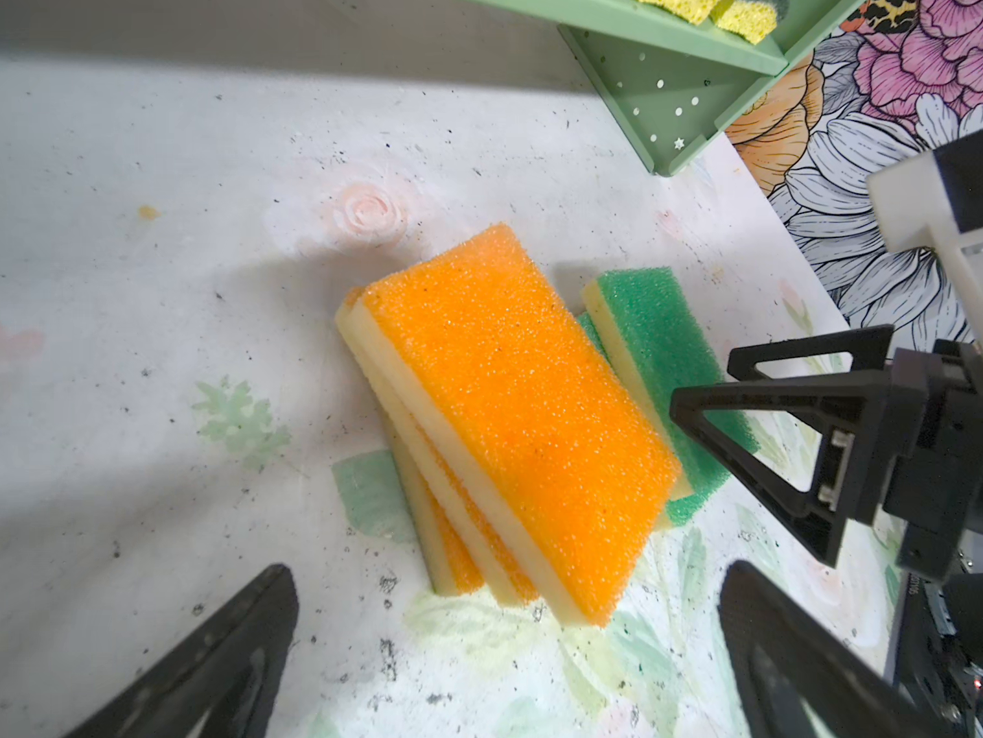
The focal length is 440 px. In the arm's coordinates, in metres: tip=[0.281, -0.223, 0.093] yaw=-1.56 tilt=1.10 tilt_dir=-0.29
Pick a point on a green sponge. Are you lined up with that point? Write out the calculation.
Green sponge: pixel (654, 341)
Where the gripper would land if lowered straight down: (385, 609)
Offset right in the image ~ 0.116 m
Offset up in the image ~ 0.117 m
Image right, in the arm's axes = (cos(yaw), sin(yaw)) = (cos(-1.56), sin(-1.56)) = (0.011, -1.000)
Image up, in the arm's axes = (-sin(yaw), cos(yaw)) = (1.000, 0.011)
Move = offset right * image right + offset up * image up = 0.116 * (0.011, -1.000) + 0.117 * (1.000, 0.011) = (0.118, -0.115) m
New position = tip + move = (0.281, -0.223) + (0.118, -0.115) = (0.399, -0.338) m
Length of the move = sqrt(0.118**2 + (-0.115)**2) = 0.165 m
Lined up (within 0.02 m)? 0.165 >= 0.02, so no
